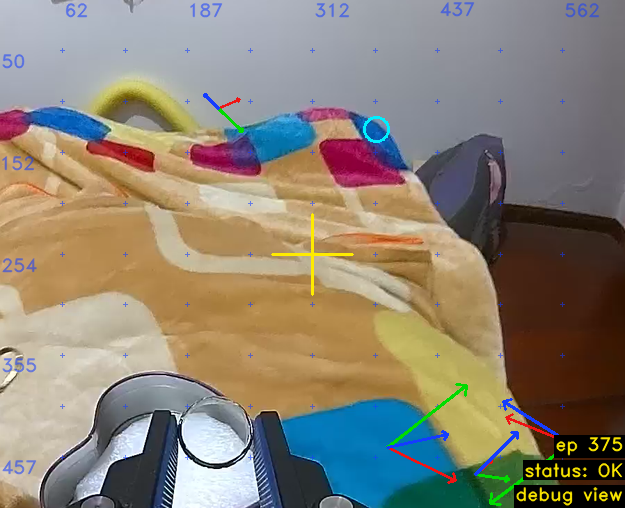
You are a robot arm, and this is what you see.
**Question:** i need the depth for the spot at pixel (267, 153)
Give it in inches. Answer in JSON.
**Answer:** {"value_in": 26.5}

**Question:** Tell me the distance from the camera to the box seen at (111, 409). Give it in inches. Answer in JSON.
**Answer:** {"value_in": 6.9}

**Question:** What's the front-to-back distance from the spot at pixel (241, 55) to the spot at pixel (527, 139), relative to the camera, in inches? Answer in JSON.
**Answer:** {"value_in": 9.0}

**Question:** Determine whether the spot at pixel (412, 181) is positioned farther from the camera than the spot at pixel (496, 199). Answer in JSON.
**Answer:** {"value": false}

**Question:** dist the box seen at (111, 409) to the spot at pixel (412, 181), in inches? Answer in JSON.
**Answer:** {"value_in": 20.9}

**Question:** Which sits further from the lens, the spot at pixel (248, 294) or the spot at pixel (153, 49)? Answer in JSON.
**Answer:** {"value": "spot at pixel (153, 49)"}

